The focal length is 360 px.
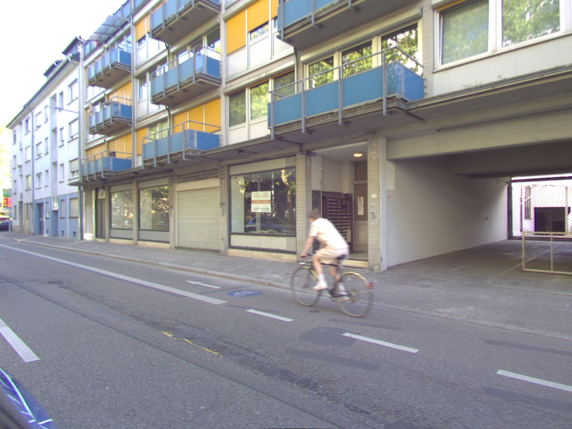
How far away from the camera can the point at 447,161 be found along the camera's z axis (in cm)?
1245

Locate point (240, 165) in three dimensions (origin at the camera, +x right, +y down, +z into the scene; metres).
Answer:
(-1.65, -1.73, 13.06)

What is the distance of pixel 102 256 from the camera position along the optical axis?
16.0 m

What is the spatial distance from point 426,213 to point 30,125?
133 ft

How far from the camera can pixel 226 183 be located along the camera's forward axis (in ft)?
44.4

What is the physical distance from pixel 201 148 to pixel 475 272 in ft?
31.7

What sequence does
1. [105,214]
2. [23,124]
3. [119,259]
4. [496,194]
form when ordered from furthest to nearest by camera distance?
[23,124]
[105,214]
[496,194]
[119,259]

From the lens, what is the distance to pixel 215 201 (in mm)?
14114

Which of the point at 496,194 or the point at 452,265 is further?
the point at 496,194

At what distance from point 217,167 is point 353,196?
5.41 metres

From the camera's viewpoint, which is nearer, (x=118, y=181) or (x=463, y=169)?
(x=463, y=169)

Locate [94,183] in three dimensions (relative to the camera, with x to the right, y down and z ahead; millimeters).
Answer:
(-11479, -1796, 21850)

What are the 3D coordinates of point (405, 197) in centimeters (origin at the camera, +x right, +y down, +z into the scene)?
(344, -47, 1009)

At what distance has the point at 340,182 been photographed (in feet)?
40.5

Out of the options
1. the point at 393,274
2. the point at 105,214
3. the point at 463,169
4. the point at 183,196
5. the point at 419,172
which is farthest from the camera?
the point at 105,214

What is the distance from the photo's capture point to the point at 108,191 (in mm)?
22054

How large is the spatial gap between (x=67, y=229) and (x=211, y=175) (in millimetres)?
19251

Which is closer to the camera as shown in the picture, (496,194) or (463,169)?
(463,169)

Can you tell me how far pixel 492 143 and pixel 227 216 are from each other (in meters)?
9.10

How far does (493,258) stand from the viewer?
1067 cm

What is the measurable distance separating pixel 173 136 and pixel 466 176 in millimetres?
11405

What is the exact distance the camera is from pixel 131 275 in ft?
34.5

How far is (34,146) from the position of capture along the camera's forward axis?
35.8 m
